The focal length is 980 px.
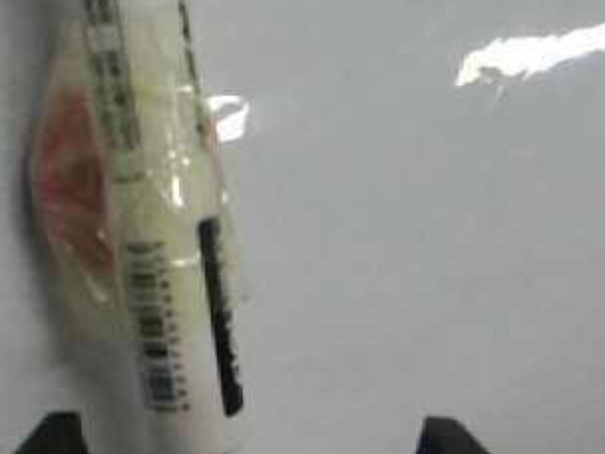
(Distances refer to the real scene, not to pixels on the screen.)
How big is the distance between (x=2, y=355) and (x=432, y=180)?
0.257 feet

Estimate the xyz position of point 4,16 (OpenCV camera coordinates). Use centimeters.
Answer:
(-4.3, -3.0, 13.9)

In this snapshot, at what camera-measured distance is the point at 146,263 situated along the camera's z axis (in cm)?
13.4

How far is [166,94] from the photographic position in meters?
0.133

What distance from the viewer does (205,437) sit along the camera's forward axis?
14.0cm

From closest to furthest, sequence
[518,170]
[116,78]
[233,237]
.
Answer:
[116,78] → [233,237] → [518,170]

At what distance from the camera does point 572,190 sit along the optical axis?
188mm

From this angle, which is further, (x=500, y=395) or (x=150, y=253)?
(x=500, y=395)

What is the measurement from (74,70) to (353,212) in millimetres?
53

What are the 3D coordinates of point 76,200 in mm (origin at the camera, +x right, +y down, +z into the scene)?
(-33, -4, 141)

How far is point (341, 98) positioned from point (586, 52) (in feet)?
0.171

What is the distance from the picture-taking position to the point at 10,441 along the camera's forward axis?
0.478 feet

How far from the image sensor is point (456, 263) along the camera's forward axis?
0.178 metres

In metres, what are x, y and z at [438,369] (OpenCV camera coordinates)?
(0.024, 0.026, 0.178)

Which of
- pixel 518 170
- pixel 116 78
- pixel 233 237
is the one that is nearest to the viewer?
pixel 116 78

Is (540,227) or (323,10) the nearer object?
(323,10)

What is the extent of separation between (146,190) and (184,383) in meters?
0.028

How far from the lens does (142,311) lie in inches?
5.36

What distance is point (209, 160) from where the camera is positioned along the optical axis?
139 mm

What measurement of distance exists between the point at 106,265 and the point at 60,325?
0.013 meters

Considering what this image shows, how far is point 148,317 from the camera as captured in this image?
5.35 inches

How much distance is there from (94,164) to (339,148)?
0.044 meters
